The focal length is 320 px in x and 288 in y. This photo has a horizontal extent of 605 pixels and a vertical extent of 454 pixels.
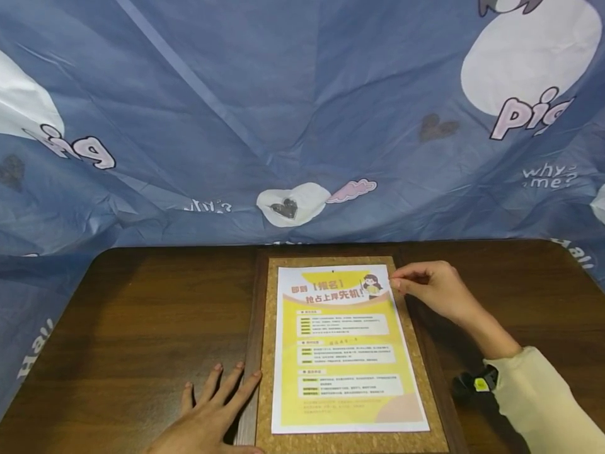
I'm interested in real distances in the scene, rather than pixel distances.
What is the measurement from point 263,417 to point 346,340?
17.2cm

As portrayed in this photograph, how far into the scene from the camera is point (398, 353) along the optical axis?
499 mm

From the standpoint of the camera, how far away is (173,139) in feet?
1.174

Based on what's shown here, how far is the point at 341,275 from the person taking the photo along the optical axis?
0.611m

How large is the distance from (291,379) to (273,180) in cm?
32.3

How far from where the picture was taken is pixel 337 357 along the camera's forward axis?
1.627 ft

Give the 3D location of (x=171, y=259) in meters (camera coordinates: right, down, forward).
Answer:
(-0.267, 0.074, 0.645)

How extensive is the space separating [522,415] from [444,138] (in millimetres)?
393

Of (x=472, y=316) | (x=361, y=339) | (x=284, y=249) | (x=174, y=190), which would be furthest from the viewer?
(x=284, y=249)

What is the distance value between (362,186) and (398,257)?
7.82 inches

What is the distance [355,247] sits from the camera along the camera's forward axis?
675 millimetres

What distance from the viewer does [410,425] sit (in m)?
0.425

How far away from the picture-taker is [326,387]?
462 mm

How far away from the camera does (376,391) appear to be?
0.460 metres

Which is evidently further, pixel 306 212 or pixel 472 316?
pixel 306 212

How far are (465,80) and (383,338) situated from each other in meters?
0.430

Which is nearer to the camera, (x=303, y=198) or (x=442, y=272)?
(x=442, y=272)

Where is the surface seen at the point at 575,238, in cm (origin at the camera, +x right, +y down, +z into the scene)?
(55.4, 2.5, 64.7)

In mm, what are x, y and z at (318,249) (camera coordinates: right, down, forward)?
(33, 52, 667)

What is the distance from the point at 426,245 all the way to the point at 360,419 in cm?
40.4

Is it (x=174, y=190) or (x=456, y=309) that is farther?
(x=174, y=190)

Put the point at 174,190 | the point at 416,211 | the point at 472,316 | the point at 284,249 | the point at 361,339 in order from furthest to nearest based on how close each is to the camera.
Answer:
the point at 284,249 > the point at 416,211 > the point at 361,339 > the point at 174,190 > the point at 472,316

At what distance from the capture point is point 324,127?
1.218 feet
